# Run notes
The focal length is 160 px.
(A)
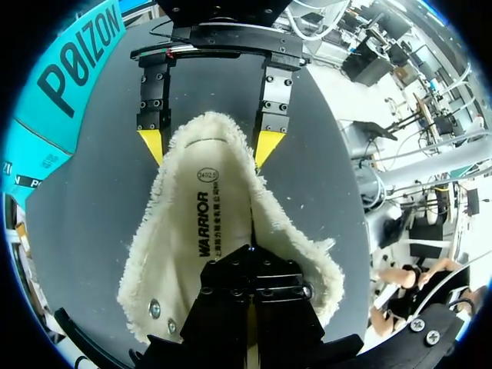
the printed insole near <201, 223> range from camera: 5in
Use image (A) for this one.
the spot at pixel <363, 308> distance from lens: 6in
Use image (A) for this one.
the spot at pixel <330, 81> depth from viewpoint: 50in
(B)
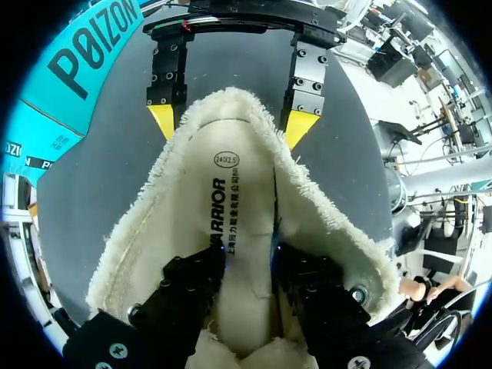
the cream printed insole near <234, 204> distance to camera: 4in
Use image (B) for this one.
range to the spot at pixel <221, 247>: 4in
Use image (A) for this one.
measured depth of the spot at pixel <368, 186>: 32in
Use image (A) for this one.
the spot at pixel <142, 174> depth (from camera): 5in
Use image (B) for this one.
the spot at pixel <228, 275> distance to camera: 4in
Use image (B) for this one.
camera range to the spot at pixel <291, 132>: 4in
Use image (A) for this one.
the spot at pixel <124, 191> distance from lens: 5in
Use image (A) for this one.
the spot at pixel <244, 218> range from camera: 5in
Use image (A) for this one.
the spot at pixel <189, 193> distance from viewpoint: 5in
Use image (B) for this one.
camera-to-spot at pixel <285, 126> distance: 4in
